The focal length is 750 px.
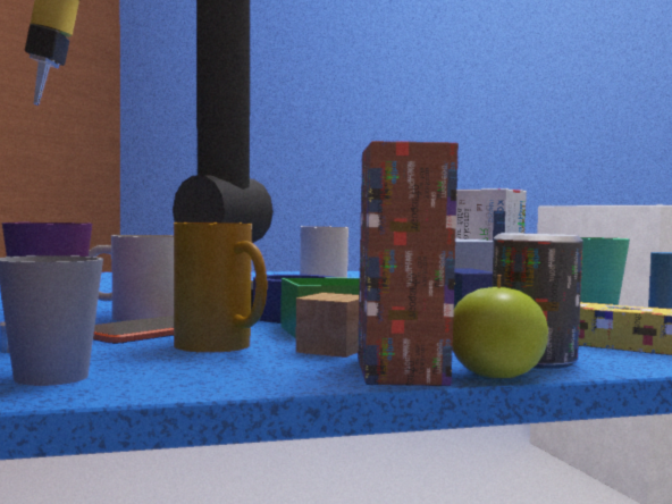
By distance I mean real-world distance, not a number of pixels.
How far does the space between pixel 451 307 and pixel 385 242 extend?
68 millimetres

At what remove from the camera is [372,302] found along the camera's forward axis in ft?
1.80

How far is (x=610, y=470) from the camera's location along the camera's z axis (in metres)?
2.70

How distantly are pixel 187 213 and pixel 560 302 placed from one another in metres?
0.48

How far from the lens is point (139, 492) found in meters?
2.54

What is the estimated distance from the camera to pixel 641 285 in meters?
2.55

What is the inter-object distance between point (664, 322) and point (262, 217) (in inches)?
18.86

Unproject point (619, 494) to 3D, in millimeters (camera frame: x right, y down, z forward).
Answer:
(990, 848, 2637)

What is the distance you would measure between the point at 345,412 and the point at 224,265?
20.4 cm

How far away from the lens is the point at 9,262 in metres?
0.51

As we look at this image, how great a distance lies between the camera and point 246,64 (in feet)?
3.04

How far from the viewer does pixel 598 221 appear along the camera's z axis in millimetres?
2772

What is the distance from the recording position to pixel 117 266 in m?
0.84

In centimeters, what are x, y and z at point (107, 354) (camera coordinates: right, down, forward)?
(-19.8, 8.9, 64.5)

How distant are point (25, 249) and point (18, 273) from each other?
0.23m

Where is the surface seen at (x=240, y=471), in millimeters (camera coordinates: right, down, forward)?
(-357, 816, 2769)

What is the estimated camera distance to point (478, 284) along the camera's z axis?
0.78 metres

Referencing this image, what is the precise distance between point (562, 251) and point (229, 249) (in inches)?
11.15
